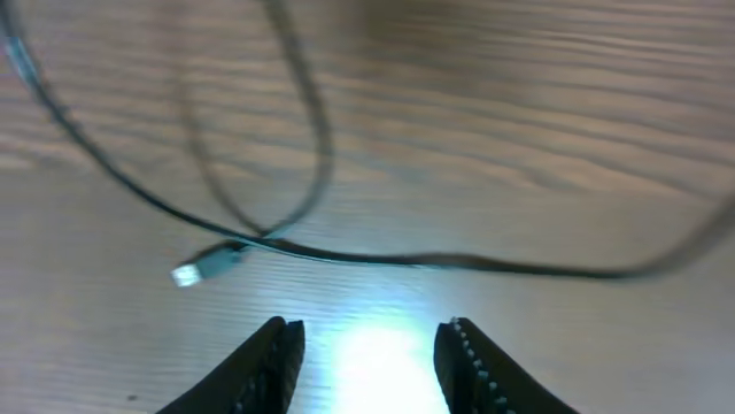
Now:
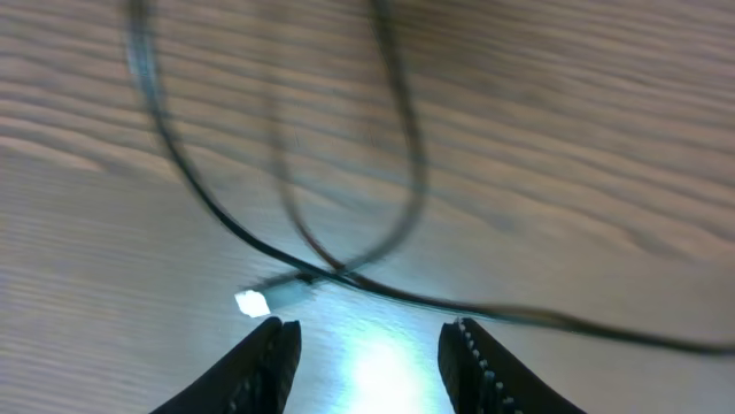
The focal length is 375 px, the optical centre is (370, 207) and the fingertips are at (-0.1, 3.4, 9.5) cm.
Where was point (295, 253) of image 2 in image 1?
[221, 223]
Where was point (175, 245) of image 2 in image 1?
[112, 229]
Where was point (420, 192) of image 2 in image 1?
[328, 155]
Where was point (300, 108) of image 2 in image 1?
[209, 90]
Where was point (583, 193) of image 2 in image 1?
[481, 141]
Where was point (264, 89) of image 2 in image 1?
[174, 76]
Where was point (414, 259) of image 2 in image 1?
[331, 218]
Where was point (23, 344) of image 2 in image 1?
out of view
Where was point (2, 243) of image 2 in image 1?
out of view
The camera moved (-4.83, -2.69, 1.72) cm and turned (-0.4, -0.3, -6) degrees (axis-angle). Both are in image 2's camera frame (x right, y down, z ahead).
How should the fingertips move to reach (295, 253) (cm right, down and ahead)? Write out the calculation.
In image 1: (221, 223)
Lens distortion: small
Without the rotation = (221, 223) rotated by (0.4, 0.3, 6) degrees = (223, 205)
Shift in x = 223 - 295 = -72 px
Pixels from centre = 223 - 370 = -147 px
Depth = (focal length × move right - pixels from centre × move ahead) / shift = (375 × (-4.83) - (-147) × 1.72) / (-72) = (-1811.25 - (-252.84)) / (-72) = -1558.41 / (-72) = 21.6 cm
Right of the camera = (x - centre x) × depth / focal length = (295 - 370) × 21.6 / 375 = -4.3 cm
Down from the camera = (y - centre y) × depth / focal length = (253 - 207) × 21.6 / 375 = 2.6 cm
From the fingertips = (right, down, depth) - fingertips = (-4.3, 2.6, 21.6) - (-0.1, 3.4, 9.5) = (-4.2, -0.8, 12.1) cm
Between the fingers? no
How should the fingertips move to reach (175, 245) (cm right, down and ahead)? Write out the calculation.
In image 1: (112, 229)
Lens distortion: small
Without the rotation = (112, 229) rotated by (0.4, 0.3, 6) degrees = (114, 199)
Shift in x = 114 - 175 = -61 px
Pixels from centre = 114 - 370 = -256 px
Depth = (focal length × move right - pixels from centre × move ahead) / shift = (375 × (-4.83) - (-256) × 1.72) / (-61) = (-1811.25 - (-440.32)) / (-61) = -1370.93 / (-61) = 22.5 cm
Right of the camera = (x - centre x) × depth / focal length = (175 - 370) × 22.5 / 375 = -11.7 cm
Down from the camera = (y - centre y) × depth / focal length = (245 - 207) × 22.5 / 375 = 2.3 cm
From the fingertips = (right, down, depth) - fingertips = (-11.7, 2.3, 22.5) - (-0.1, 3.4, 9.5) = (-11.6, -1.1, 13.0) cm
Between the fingers? no
